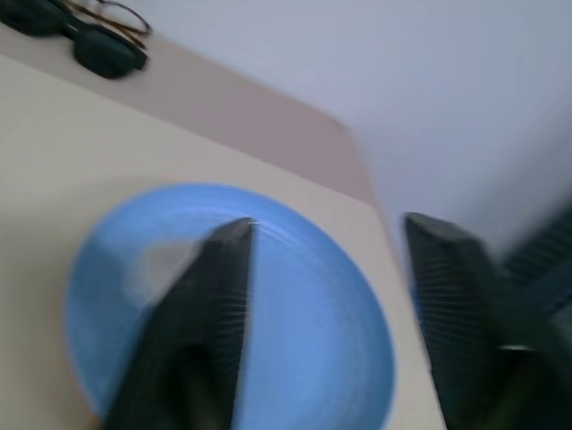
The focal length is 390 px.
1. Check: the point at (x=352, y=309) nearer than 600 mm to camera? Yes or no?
Yes.
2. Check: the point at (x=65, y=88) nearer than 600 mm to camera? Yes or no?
Yes.
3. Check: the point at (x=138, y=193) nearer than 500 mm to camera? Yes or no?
Yes.
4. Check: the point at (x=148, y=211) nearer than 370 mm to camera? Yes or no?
Yes.
